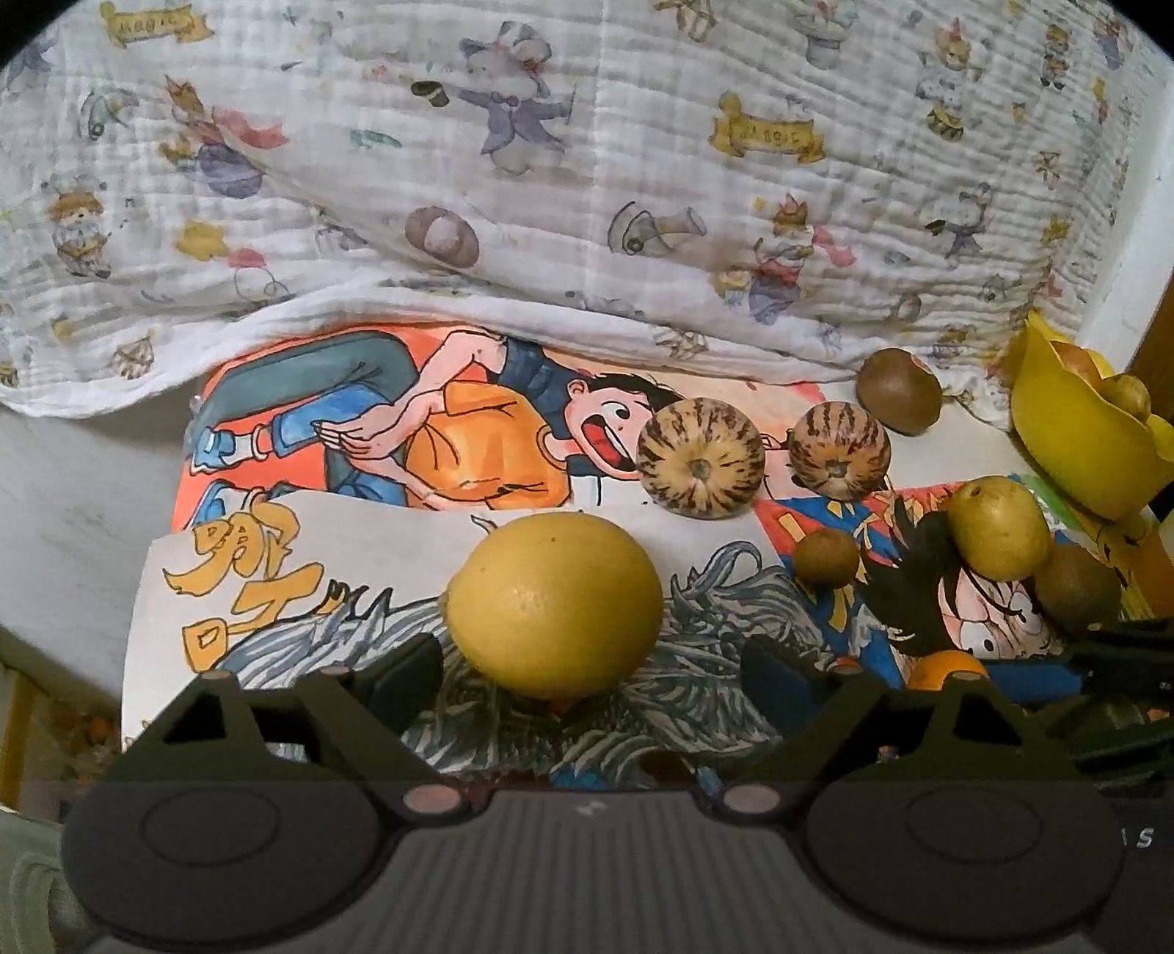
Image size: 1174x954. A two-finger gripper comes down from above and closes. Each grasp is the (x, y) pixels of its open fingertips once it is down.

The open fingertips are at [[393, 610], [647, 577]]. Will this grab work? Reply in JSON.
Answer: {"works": true}

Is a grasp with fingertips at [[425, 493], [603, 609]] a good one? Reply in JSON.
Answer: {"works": false, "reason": "finger_hits_object"}

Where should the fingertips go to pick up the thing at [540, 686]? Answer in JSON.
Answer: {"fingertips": [[459, 558], [653, 688]]}

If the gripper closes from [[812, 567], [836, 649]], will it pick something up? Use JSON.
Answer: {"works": false, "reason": "finger_hits_object"}

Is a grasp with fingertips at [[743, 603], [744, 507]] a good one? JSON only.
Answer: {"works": false, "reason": "misses"}

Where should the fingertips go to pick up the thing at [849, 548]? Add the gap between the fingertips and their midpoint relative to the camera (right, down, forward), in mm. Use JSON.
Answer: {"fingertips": [[811, 524], [827, 620]], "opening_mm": 54, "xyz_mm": [97, 26, 218]}

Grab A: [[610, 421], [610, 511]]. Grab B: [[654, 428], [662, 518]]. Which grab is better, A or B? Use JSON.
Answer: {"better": "B", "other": "slips"}

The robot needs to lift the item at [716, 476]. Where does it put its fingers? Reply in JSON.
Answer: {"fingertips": [[609, 450], [772, 511]]}

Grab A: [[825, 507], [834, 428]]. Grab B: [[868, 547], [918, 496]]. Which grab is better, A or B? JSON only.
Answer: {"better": "A", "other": "misses"}

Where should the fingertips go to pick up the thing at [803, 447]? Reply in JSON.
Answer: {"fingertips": [[768, 437], [889, 492]]}

